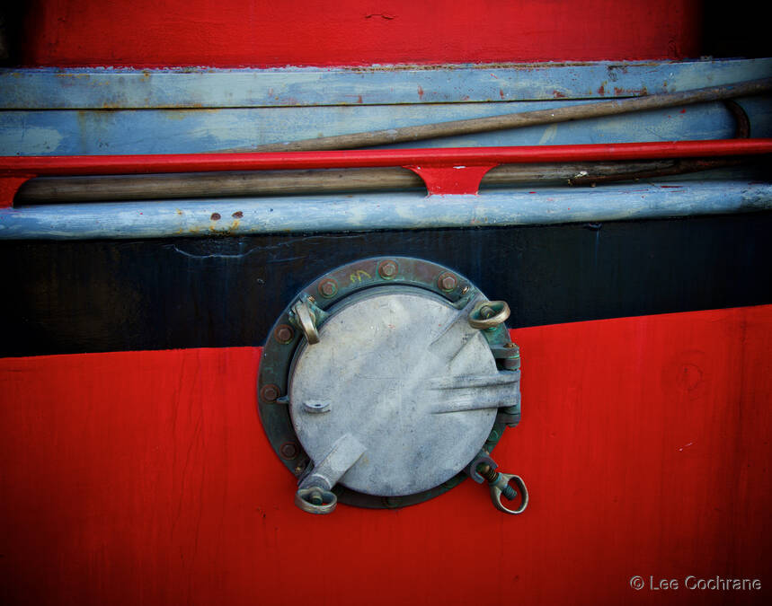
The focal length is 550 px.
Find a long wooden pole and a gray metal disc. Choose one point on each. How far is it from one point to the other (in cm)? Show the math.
Long wooden pole: at (295, 182), depth ≈ 89.1 cm
Gray metal disc: at (394, 390), depth ≈ 84.3 cm
Gap in the image plane ≈ 36.3 cm
Depth gap = 89.1 - 84.3 = 4.8 cm
Straight-line distance = √(gap in the image plane² + depth gap²) = √(36.3² + 4.8²) = 36.6 cm
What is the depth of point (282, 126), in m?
0.969
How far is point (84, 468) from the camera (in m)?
0.853
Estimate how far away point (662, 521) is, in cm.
99.0
